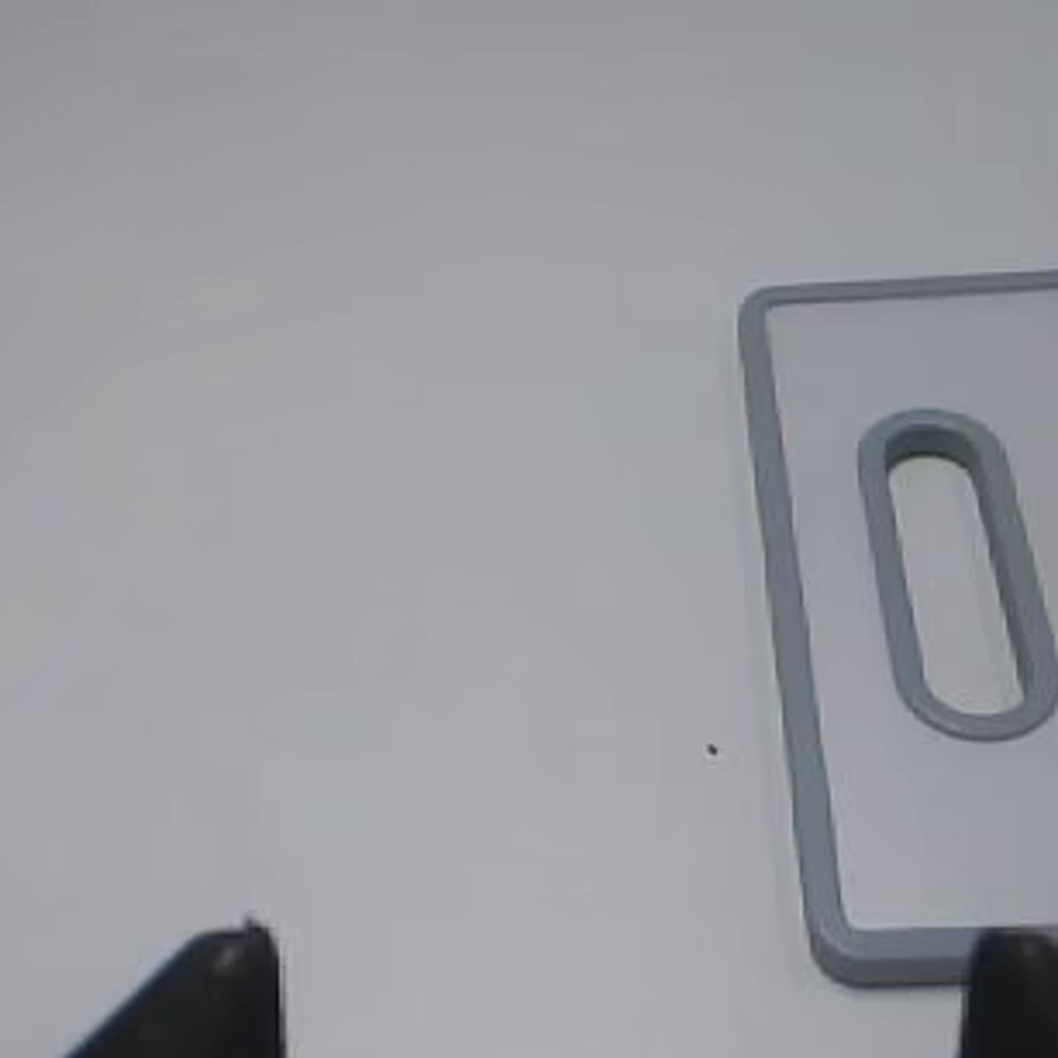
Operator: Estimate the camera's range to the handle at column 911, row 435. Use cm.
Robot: Roughly 46.3 cm.
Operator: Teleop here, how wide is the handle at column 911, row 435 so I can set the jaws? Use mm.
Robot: Roughly 40 mm.
